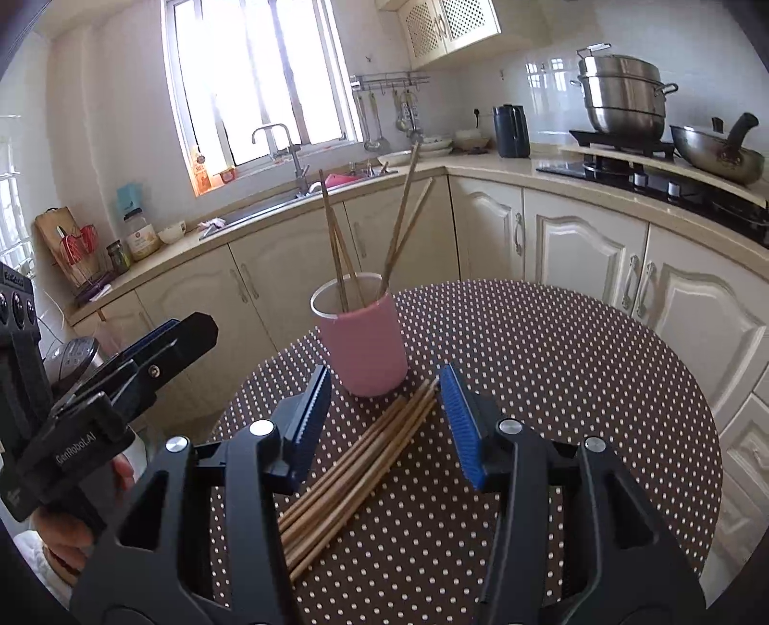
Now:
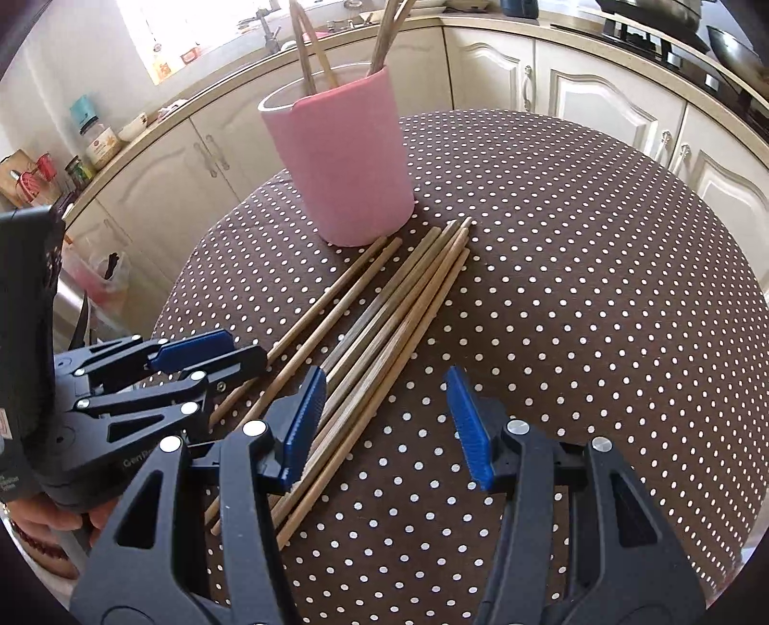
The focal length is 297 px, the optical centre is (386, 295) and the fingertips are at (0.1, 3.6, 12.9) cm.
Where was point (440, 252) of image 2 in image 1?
[430, 395]
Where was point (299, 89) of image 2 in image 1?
[334, 289]
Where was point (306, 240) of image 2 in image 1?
[334, 388]
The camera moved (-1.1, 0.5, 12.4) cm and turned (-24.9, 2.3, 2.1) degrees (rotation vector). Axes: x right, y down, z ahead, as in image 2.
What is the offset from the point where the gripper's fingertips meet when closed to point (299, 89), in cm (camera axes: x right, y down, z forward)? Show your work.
Same point in image 1: (334, 289)
Lens distortion: too large to triangulate
Depth by eye ≈ 15.8 cm
Right of the camera ≈ -5.9 cm
Down from the camera ≈ -13.9 cm
From the fingertips = (right, down, depth) - fingertips = (-5.9, -13.9, 15.8) - (0.1, 3.6, 12.9) = (-6.0, -17.5, 2.9) cm
Between the fingers? no
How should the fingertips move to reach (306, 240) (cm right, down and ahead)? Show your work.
Same point in image 1: (334, 388)
Lens distortion: small
With the camera's turn undone = (334, 388) rotated by (24.9, -2.3, -2.1) degrees = (325, 258)
Disparity in x = 325 - 306 = 19 px
Pixels from centre = 325 - 386 = -61 px
Depth = (focal length × move right - pixels from centre × move ahead) / disparity = (297 × (-1.1) - (-61) × 12.4) / 19 = (-326.7 - (-756.4)) / 19 = 429.7 / 19 = 22.6 cm
Right of the camera ≈ -6.3 cm
Down from the camera ≈ -4.3 cm
From the fingertips = (right, down, depth) - fingertips = (-6.3, -4.3, 22.6) - (0.1, 3.6, 12.9) = (-6.4, -7.9, 9.7) cm
Between the fingers? no
